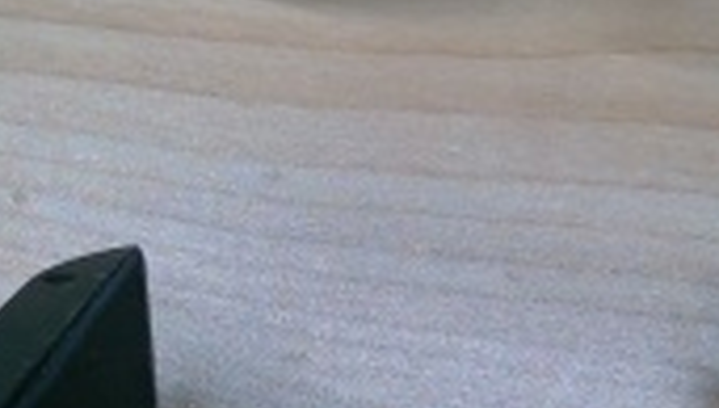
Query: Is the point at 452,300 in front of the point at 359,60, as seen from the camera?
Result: Yes.
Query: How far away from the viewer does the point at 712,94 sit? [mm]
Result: Close to 128 millimetres.
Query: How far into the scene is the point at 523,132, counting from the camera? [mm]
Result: About 125 millimetres from the camera.
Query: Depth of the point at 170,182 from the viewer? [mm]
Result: 122 millimetres, roughly.
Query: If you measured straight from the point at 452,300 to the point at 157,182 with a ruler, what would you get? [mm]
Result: About 42 millimetres.
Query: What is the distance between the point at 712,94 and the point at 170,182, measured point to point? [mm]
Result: It's about 76 millimetres.
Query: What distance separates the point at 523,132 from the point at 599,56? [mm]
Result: approx 18 millimetres
